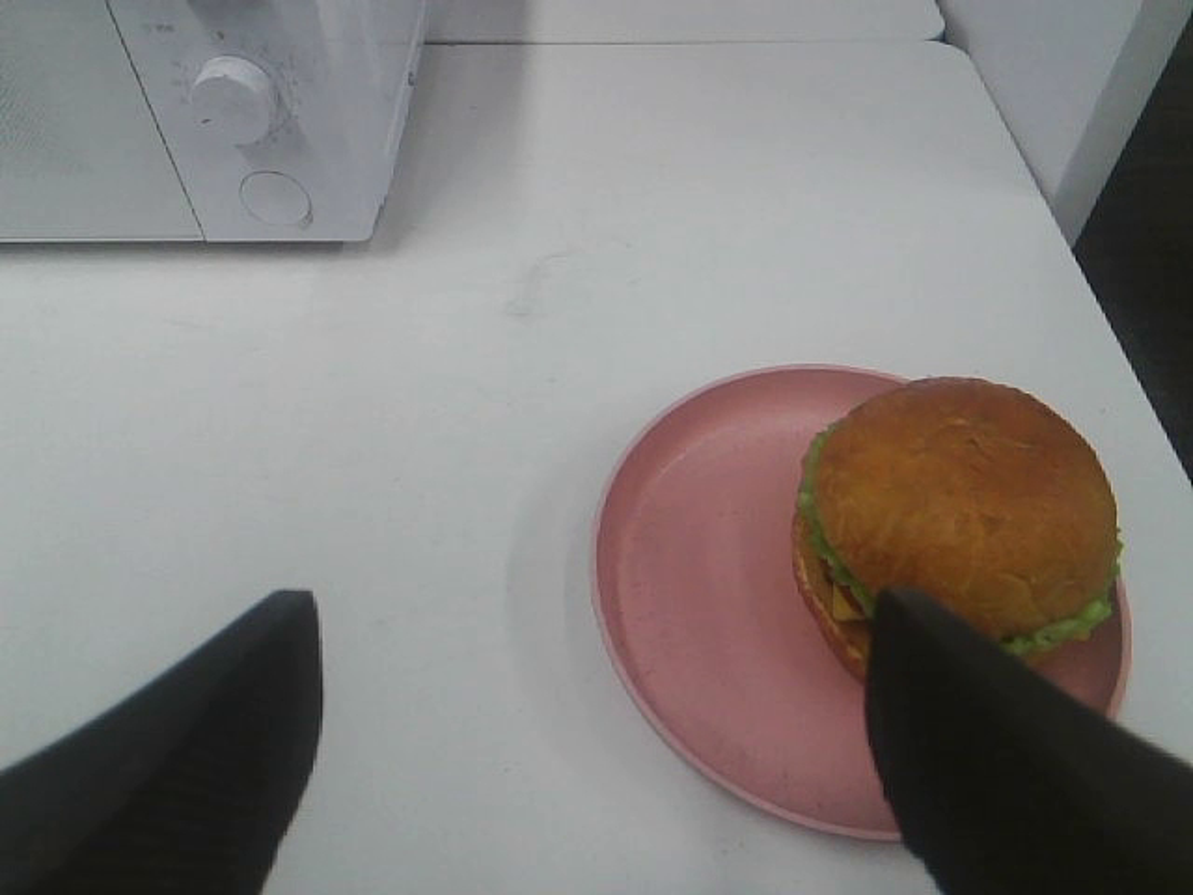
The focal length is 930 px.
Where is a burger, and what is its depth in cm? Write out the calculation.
Position in the image: (962, 513)
Edge pixels: (793, 533), (1115, 517)
Size in pixels = sqrt((1115 - 793)^2 + (533 - 517)^2) = 322 px
Real size ≈ 10.8 cm
Distance from the camera = focal length * real size / size in pixels = 930 * 10.8 / 322 = 31.2 cm
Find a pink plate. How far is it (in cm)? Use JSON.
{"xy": [699, 595], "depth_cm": 38.0}
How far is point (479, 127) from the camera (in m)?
0.612
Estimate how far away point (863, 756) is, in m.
0.338
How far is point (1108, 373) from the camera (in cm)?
46.9
